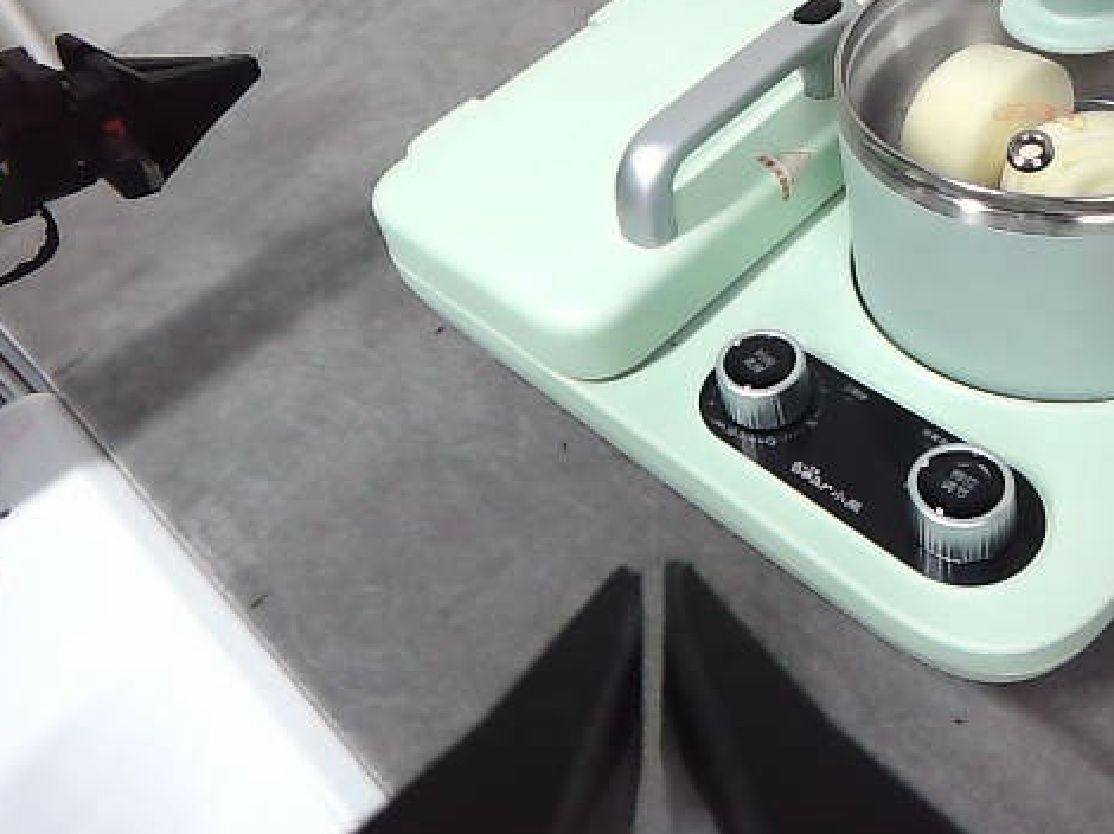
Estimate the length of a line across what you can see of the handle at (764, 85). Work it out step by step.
Physical span ≈ 13.1 cm
Opposite edges: (619, 216), (854, 5)
Apparent span = √((854 - 619)² + (216 - 5)²) = 316 px
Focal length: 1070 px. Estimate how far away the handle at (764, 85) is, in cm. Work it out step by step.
Distance from the camera = focal length · physical span / apparent span = 1070 · 13.1 / 316 = 44.4 cm
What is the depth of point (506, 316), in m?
0.429
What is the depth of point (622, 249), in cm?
42.2
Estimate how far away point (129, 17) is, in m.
1.474
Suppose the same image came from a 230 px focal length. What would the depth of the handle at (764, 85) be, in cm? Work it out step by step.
Distance from the camera = focal length · physical span / apparent span = 230 · 13.1 / 316 = 9.5 cm
